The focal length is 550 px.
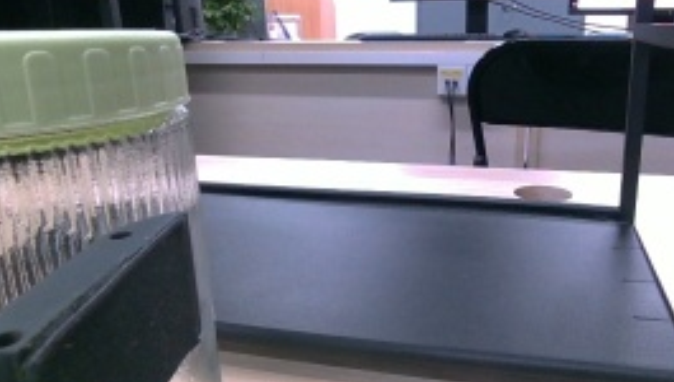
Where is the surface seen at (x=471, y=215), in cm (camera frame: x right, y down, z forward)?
(9.5, 1.7, 38.0)

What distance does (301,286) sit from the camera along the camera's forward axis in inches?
11.28

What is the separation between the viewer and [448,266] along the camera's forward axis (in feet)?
0.990

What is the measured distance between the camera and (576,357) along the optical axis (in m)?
0.207

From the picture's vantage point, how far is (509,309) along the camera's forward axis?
0.249 m

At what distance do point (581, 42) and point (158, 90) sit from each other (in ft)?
2.968

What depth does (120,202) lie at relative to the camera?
0.388 feet

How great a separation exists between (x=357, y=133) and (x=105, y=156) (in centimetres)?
153.5

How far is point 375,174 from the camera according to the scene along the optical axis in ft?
1.791

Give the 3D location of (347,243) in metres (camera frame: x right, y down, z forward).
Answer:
(0.008, 0.032, 0.346)

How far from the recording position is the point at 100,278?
0.073 meters

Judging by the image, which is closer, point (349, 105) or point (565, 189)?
point (565, 189)

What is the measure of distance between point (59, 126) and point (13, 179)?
0.012 meters

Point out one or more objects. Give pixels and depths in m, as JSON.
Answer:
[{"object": "jar", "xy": [26, 207], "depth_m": 0.107}]

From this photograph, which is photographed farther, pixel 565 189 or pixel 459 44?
pixel 459 44

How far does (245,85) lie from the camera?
1716 mm

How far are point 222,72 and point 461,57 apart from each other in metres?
0.724

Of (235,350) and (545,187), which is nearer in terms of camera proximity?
(235,350)
